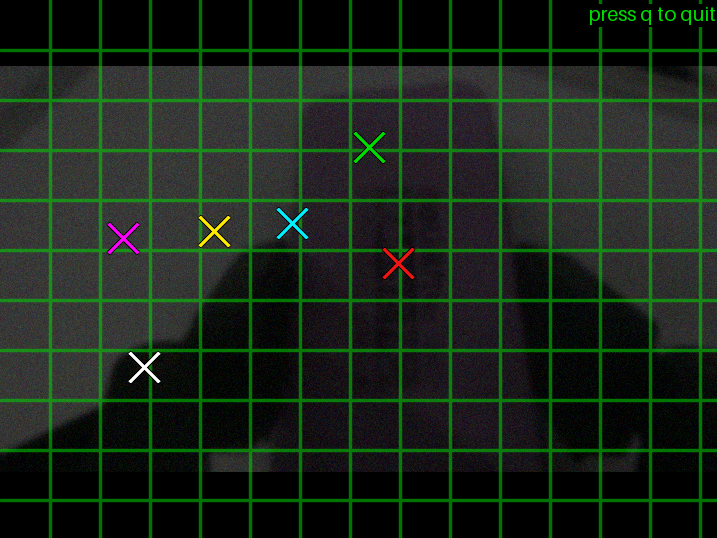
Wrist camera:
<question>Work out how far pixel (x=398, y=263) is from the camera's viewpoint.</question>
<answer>8.9 cm</answer>
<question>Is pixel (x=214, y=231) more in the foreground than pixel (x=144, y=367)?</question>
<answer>no</answer>
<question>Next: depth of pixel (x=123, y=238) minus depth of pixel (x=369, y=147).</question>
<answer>5.1 cm</answer>
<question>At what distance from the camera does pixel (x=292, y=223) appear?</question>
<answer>9.6 cm</answer>
